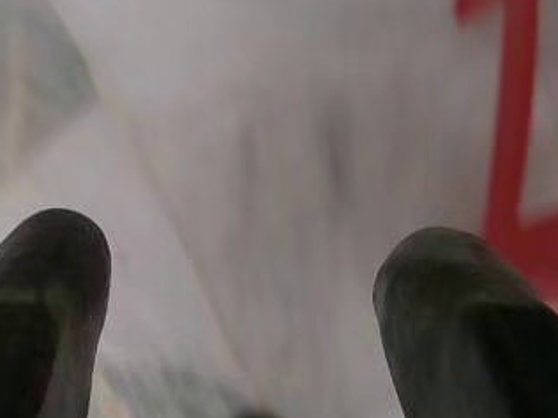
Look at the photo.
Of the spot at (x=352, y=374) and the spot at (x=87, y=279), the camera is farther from the spot at (x=352, y=374).
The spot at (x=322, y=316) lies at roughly 65.5 cm from the camera.
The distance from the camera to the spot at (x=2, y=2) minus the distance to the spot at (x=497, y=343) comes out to 60.1 cm.
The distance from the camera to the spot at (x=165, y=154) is 66.2 cm.
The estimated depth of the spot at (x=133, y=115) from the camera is 66.5 cm.
